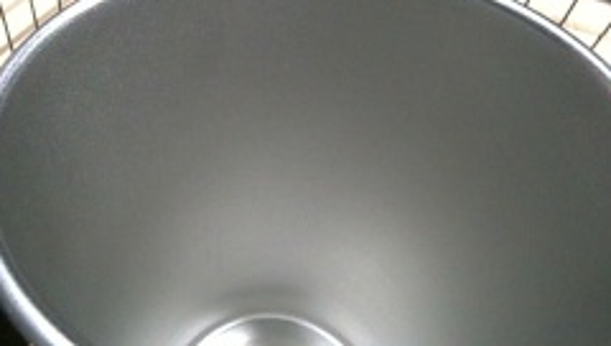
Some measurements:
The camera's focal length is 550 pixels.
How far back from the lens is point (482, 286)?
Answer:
103 mm
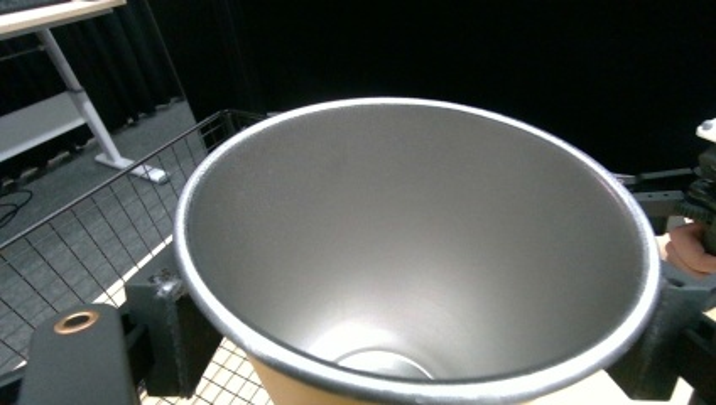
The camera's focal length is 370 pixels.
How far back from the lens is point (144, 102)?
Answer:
2242 mm
